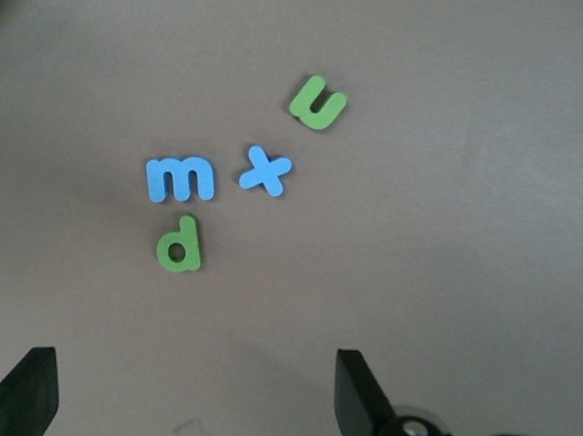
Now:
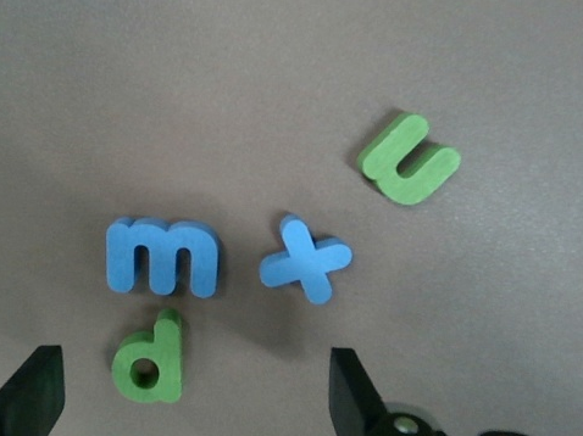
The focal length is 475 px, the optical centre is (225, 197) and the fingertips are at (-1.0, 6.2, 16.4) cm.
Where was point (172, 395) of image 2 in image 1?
[195, 265]
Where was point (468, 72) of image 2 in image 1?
[345, 45]
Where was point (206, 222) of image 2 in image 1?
[204, 154]
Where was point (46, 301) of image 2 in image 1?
[114, 215]
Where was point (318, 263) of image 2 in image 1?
[272, 171]
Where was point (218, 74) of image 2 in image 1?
[202, 66]
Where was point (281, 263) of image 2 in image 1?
[250, 173]
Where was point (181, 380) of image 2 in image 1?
[199, 254]
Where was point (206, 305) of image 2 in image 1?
[209, 204]
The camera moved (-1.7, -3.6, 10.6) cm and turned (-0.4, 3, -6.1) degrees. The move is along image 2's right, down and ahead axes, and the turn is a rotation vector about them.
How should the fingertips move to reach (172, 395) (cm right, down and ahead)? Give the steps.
Same point in image 1: (195, 265)
Lens distortion: small
With the camera's turn undone = (195, 265) rotated by (0.4, -3, 6.1) degrees = (163, 257)
Disparity in y = 257 - 395 = -138 px
Pixels from centre = 257 - 197 = 60 px
Depth = (focal length * move down - pixels from centre * move ahead) / disparity = (475 * (-3.6) - 60 * 10.6) / (-138) = (-1710 - 636) / (-138) = -2346 / (-138) = 17.0 cm
Right of the camera = (x - centre x) * depth / focal length = (172 - 225) * 17.0 / 475 = -1.9 cm
Down from the camera = (y - centre y) * depth / focal length = (395 - 197) * 17.0 / 475 = 7.1 cm
From the fingertips = (right, down, depth) - fingertips = (-1.9, 7.1, 17.0) - (-1.0, 6.2, 16.4) = (-0.9, 0.9, 0.6) cm
Between the fingers? yes
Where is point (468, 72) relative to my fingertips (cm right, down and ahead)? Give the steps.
Same point in image 1: (345, 45)
Lens distortion: small
With the camera's turn undone = (345, 45) rotated by (0.4, -3, 6.1) degrees = (335, 55)
Disparity in x = 335 - 468 = -133 px
Pixels from centre = 335 - 225 = 110 px
Depth = (focal length * move right - pixels from centre * move ahead) / disparity = (475 * (-1.7) - 110 * 10.6) / (-133) = (-807.5 - 1166) / (-133) = -1973.5 / (-133) = 14.8 cm
Right of the camera = (x - centre x) * depth / focal length = (468 - 225) * 14.8 / 475 = 7.6 cm
Down from the camera = (y - centre y) * depth / focal length = (72 - 197) * 14.8 / 475 = -3.9 cm
From the fingertips = (right, down, depth) - fingertips = (7.6, -3.9, 14.8) - (-1.0, 6.2, 16.4) = (8.6, -10.1, -1.6) cm
Between the fingers? no
